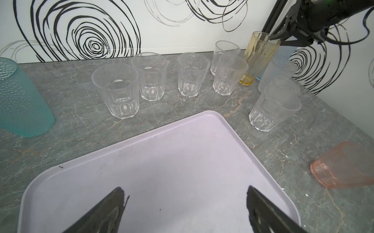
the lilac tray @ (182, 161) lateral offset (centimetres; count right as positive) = -0.5
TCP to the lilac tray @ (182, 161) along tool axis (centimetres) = 14.0
